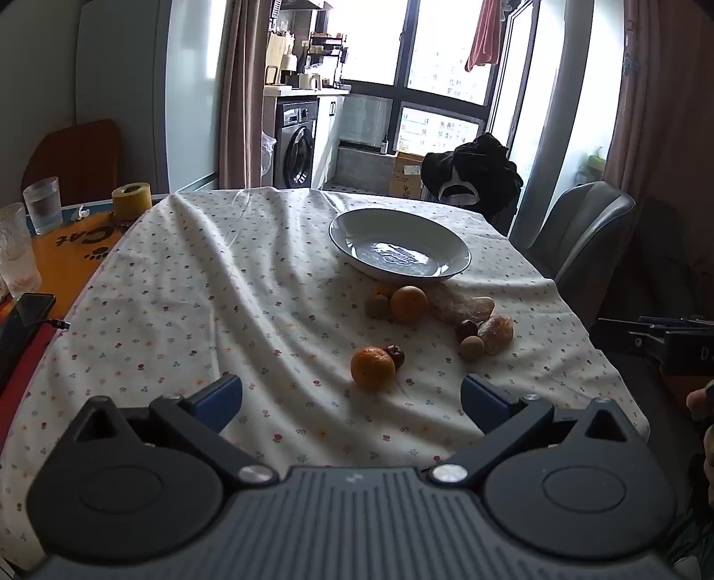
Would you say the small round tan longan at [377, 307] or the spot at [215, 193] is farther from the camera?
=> the spot at [215, 193]
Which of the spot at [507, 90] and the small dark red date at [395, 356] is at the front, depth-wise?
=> the small dark red date at [395, 356]
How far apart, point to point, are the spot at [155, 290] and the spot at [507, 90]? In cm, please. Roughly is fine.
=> approximately 270 cm
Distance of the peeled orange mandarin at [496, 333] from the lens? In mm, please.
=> approximately 358 mm
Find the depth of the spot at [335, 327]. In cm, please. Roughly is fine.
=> approximately 35 cm
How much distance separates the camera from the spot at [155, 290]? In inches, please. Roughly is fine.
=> approximately 14 in
